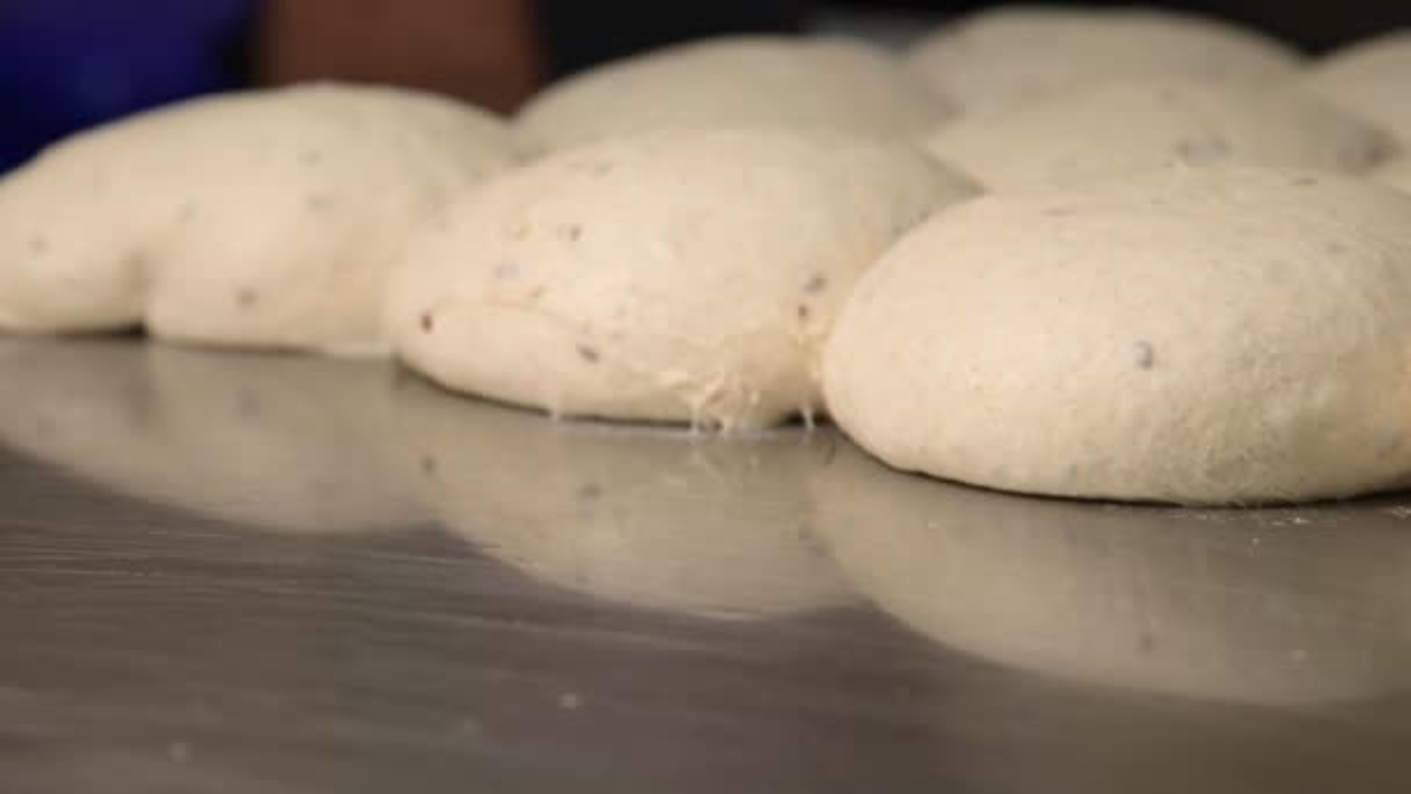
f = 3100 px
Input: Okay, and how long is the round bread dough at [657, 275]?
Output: approx. 16.5 cm
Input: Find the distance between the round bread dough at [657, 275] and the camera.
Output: approx. 85.0 cm
